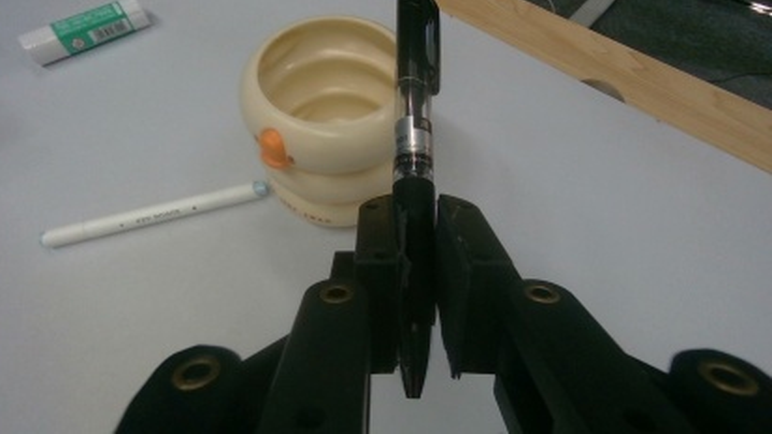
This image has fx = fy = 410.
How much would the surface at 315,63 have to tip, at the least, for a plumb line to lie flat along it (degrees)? 2 degrees
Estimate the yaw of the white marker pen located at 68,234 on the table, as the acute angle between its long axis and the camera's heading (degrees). 68 degrees
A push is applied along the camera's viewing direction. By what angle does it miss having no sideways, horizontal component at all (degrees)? 27 degrees
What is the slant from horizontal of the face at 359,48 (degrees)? 89 degrees
